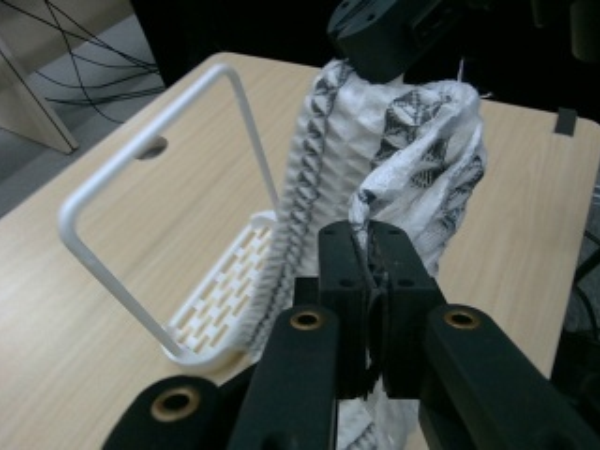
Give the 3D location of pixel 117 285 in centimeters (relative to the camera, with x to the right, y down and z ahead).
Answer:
(-10.6, 3.6, 24.5)

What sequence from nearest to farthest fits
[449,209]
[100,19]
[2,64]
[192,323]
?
[449,209] < [192,323] < [2,64] < [100,19]

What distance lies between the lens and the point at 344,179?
15.4cm

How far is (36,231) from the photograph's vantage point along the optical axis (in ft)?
1.601

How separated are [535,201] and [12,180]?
6.104 feet

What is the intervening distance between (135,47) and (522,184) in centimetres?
216.6

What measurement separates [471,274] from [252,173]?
27.2cm

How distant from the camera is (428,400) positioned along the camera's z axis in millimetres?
72

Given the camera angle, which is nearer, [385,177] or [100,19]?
[385,177]

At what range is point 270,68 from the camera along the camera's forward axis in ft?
2.115

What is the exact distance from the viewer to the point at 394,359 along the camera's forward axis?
76 mm

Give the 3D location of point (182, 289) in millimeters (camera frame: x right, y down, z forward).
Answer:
(-111, 62, 398)

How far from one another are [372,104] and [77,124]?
2020 mm

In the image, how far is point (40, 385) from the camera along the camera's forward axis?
0.359 meters

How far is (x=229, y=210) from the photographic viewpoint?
0.457 metres

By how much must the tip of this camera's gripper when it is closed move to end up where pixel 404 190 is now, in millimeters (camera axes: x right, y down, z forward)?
(14, -18, 6)

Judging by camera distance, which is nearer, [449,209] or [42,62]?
[449,209]

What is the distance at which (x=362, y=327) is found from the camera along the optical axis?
76 mm

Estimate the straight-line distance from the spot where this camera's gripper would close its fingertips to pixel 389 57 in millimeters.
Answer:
66

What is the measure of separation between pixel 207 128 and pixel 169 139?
52 mm

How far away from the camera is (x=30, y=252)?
0.468 meters

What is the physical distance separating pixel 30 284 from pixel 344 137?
42.3 cm

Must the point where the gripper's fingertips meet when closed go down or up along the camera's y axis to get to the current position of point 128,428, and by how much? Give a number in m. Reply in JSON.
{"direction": "down", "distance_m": 0.018}

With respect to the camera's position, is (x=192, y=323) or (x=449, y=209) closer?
(x=449, y=209)

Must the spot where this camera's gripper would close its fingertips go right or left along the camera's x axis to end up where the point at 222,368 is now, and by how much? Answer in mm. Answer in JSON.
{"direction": "left", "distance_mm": 80}

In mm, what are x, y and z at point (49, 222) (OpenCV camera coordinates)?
(-293, -3, 496)

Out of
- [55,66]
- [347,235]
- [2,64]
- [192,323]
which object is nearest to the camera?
[347,235]
